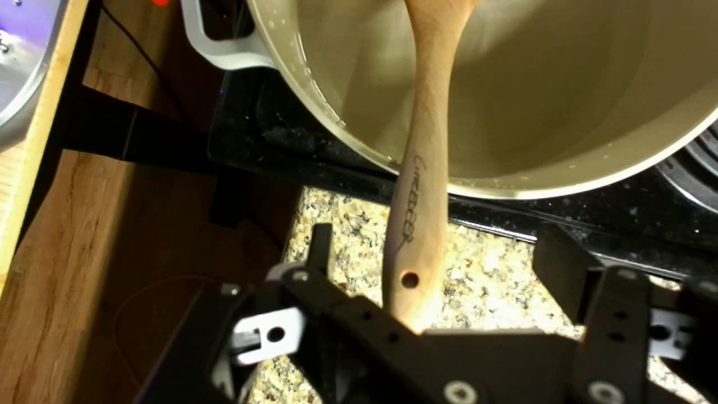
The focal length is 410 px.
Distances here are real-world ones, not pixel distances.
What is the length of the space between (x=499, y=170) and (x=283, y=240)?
960 mm

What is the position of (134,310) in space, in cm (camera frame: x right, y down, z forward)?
(-67.1, 31.8, 121.5)

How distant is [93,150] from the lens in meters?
0.508

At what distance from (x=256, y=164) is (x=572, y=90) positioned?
0.736ft

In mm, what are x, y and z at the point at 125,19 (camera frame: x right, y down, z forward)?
(-679, -527, 1184)

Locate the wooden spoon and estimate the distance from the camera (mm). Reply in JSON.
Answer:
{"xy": [418, 197], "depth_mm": 151}

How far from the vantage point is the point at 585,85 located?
0.906ft

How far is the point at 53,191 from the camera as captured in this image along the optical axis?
123.8cm

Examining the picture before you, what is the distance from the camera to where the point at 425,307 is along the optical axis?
14.4 centimetres

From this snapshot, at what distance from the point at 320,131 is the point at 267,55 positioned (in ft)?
0.381

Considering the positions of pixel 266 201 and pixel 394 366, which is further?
pixel 266 201

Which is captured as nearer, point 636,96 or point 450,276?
point 636,96

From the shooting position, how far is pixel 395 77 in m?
0.272

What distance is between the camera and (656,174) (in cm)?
29.9

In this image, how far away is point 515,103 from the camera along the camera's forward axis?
286 mm

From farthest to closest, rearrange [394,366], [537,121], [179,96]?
[179,96]
[537,121]
[394,366]

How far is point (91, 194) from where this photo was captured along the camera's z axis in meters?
1.224

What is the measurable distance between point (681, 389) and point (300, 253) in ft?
1.110
